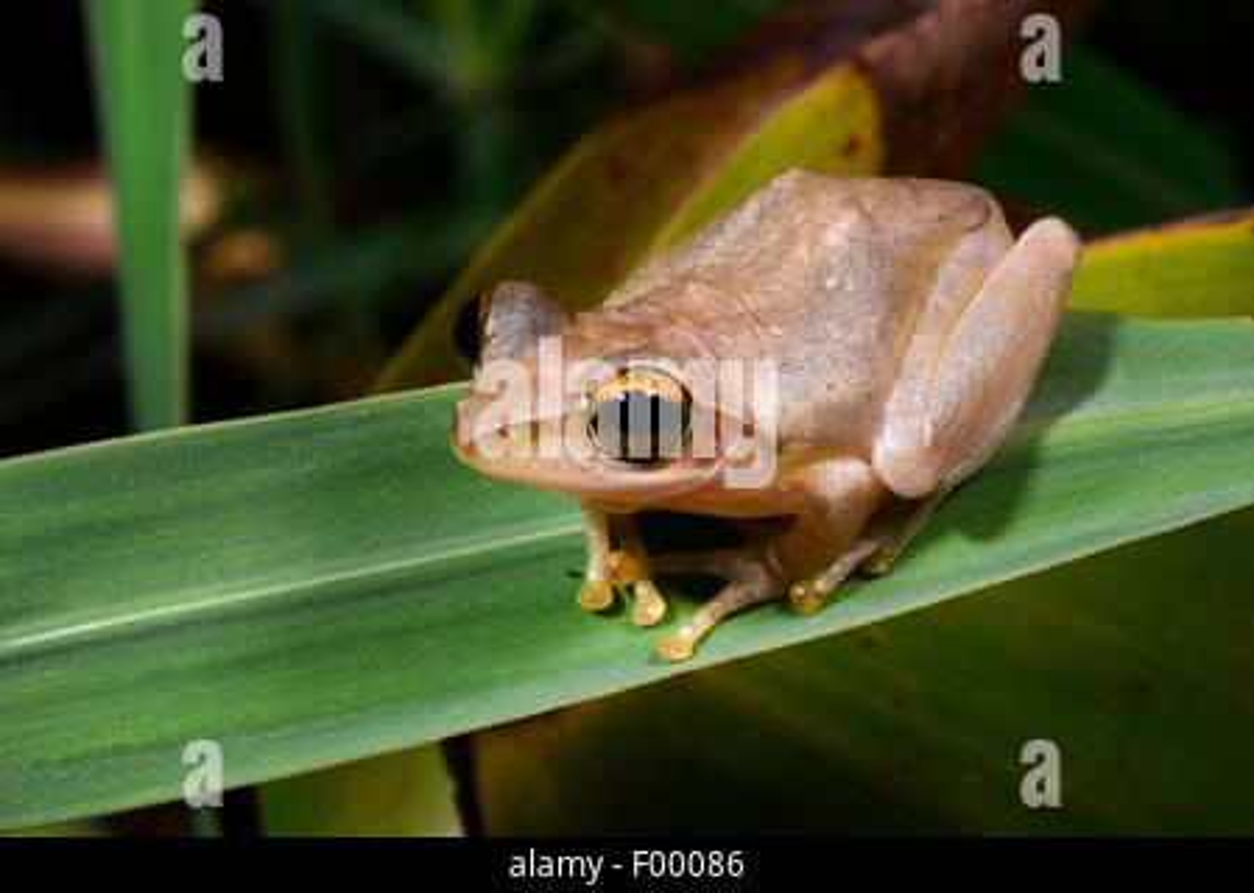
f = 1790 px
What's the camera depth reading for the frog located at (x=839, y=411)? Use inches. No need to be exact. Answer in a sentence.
The camera depth at the frog located at (x=839, y=411) is 3 inches.
